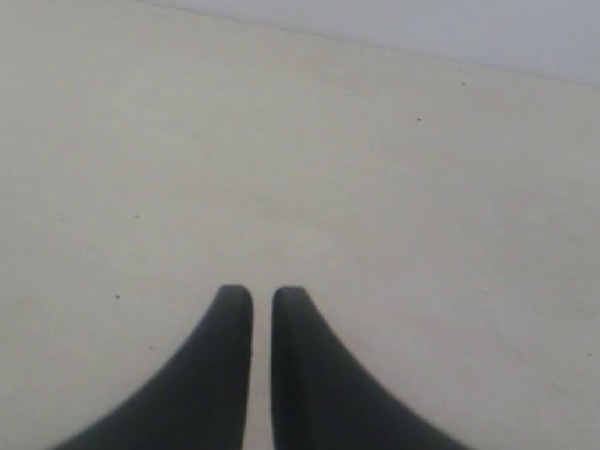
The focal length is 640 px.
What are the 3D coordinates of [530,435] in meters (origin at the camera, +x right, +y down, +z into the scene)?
(0.109, 0.099, 0.321)

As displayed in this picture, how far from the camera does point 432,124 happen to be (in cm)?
54.4

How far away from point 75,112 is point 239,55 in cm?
18.0

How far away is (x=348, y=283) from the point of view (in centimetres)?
38.4

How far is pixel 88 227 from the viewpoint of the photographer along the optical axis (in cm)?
39.3

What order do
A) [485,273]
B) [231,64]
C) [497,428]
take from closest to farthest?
1. [497,428]
2. [485,273]
3. [231,64]

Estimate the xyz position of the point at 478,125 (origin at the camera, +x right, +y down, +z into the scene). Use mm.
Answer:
(151, -85, 551)

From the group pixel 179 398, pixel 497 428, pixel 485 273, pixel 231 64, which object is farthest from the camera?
pixel 231 64

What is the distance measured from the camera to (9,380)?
305 millimetres

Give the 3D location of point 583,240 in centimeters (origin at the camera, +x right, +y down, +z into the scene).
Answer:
(19.0, 1.0, 44.5)

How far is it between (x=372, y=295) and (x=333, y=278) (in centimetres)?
2.5

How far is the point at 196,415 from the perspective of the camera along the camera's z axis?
2.86 inches

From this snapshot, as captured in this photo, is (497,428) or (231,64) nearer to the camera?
(497,428)

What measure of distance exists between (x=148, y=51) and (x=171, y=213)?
242 mm

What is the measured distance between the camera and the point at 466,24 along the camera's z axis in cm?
62.6

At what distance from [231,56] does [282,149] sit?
0.160m

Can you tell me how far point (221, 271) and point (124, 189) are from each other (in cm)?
9.9

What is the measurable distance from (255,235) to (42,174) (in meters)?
0.153

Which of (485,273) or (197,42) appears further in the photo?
(197,42)

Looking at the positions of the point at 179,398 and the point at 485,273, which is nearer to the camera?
the point at 179,398

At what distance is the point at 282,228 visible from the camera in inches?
16.33

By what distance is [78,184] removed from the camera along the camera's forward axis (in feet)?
1.390

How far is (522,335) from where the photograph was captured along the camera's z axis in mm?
370
